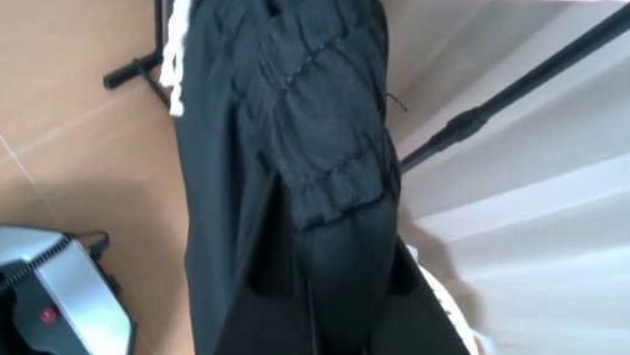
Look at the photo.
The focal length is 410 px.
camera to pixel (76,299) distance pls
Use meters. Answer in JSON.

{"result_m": 0.825}

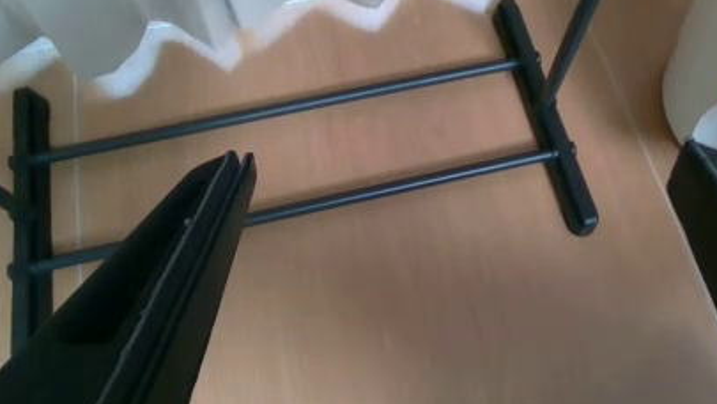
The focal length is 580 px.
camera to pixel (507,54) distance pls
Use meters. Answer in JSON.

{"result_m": 0.927}

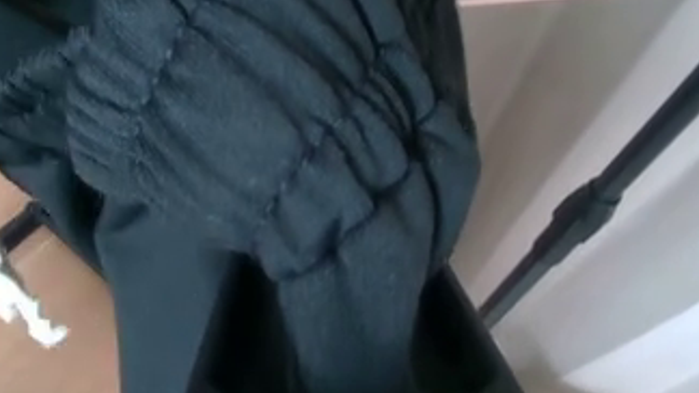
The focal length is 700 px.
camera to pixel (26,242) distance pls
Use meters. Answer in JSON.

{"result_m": 1.298}

